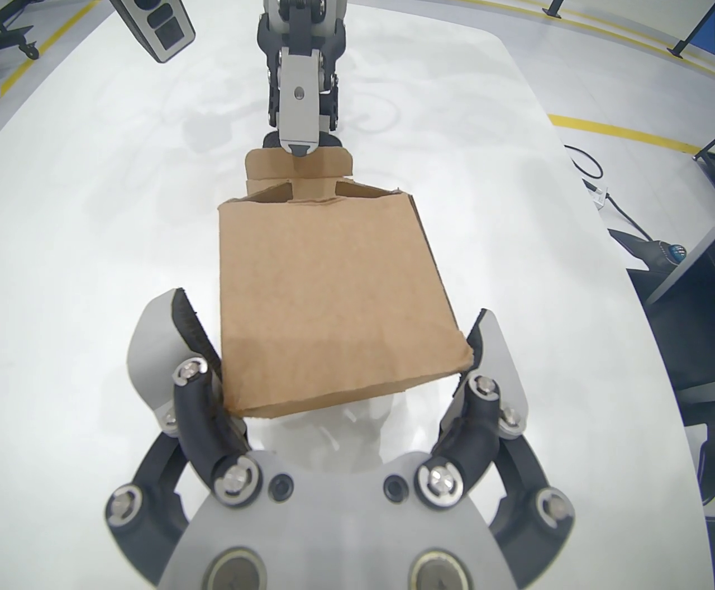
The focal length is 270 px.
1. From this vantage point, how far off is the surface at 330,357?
0.085 meters.
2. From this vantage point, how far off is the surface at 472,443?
0.069 meters.
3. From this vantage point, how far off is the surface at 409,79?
0.316 meters.
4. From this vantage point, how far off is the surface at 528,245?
0.225 meters.
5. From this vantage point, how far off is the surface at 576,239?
0.235 meters.
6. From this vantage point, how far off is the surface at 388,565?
0.046 meters.
